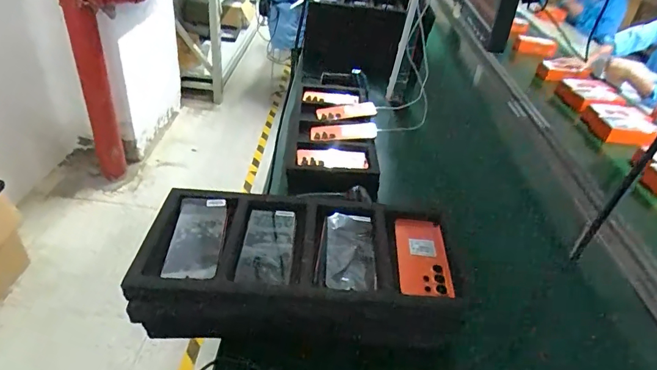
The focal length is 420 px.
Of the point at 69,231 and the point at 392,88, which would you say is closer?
the point at 392,88

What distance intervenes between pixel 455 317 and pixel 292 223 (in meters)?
0.29

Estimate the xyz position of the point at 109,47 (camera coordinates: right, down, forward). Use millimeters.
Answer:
(-920, -576, 1783)

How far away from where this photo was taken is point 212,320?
0.59 meters

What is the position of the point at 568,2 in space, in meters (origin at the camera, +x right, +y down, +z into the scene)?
(1.089, -0.831, 1.927)

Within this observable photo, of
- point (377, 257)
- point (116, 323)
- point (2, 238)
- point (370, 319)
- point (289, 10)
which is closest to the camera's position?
point (370, 319)

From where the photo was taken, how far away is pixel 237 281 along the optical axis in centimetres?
59.7

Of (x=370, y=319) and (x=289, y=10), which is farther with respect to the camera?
(x=289, y=10)

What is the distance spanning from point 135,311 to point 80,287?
45.47 inches

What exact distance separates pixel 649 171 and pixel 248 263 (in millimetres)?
1170

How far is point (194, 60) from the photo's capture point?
269.3 centimetres

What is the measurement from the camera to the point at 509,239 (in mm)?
1199

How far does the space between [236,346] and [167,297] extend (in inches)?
4.71

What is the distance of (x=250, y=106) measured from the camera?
2.76m

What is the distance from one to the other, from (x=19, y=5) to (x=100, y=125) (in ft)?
1.70

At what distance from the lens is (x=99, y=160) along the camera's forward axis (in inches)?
81.49

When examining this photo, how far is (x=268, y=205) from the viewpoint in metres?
0.73

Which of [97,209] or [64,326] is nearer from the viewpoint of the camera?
[64,326]

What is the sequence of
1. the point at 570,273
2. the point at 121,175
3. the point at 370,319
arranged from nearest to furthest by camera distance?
the point at 370,319
the point at 570,273
the point at 121,175

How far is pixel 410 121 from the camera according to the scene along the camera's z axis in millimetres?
1227

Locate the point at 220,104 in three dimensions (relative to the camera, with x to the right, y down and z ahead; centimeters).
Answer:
(-70.2, -52.0, 274.7)

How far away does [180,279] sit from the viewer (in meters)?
0.58

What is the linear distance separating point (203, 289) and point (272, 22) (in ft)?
8.05
